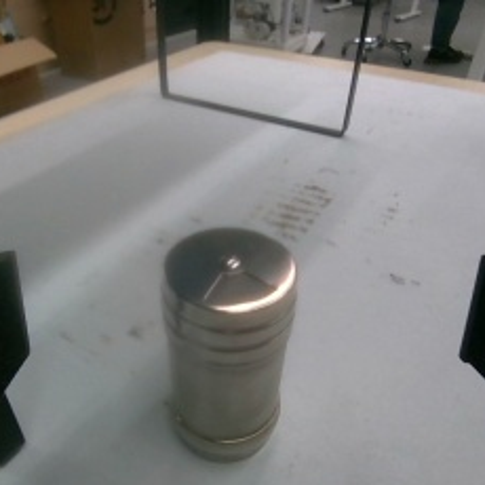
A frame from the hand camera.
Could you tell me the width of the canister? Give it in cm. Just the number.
3.5
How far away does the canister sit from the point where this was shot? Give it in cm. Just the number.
12.8
